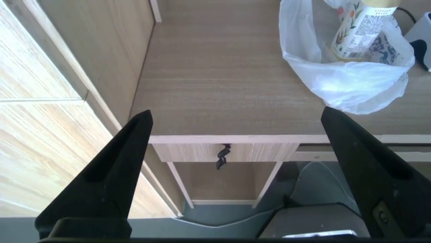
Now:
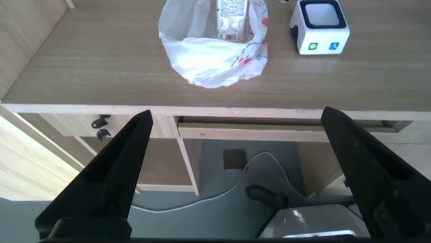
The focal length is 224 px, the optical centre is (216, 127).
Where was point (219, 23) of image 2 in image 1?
[349, 41]
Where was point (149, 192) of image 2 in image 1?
[203, 206]
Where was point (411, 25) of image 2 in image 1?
out of view
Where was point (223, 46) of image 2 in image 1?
[386, 70]
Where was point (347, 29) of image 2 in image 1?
out of view
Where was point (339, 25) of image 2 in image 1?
out of view
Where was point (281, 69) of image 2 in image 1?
[414, 89]
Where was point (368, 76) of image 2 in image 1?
out of view
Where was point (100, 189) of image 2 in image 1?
on the gripper
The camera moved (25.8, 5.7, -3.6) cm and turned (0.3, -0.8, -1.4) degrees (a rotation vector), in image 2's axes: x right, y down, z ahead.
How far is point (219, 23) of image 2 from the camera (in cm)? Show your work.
In image 1: (349, 41)
Lens distortion: small
Corrected for the turn = (349, 41) rotated by (-0.3, 0.8, 1.4) degrees = (355, 45)
Disparity in x = 355 - 219 = 136 px
Pixels from centre = 355 - 216 = 139 px
Depth = (focal length * move right - pixels from centre * move ahead) / disparity = (224 * 25.8 - 139 * (-3.6)) / 136 = (5779.2 - (-500.4)) / 136 = 6279.6 / 136 = 46.2 cm
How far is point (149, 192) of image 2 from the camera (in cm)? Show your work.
In image 1: (203, 206)
Lens distortion: small
Corrected for the turn = (203, 206) rotated by (-0.3, 0.8, 1.4) degrees = (204, 207)
Disparity in x = 204 - 149 = 55 px
Pixels from centre = 204 - 216 = -12 px
Depth = (focal length * move right - pixels from centre * move ahead) / disparity = (224 * 25.8 - (-12) * (-3.6)) / 55 = (5779.2 - 43.2) / 55 = 5736 / 55 = 104.3 cm
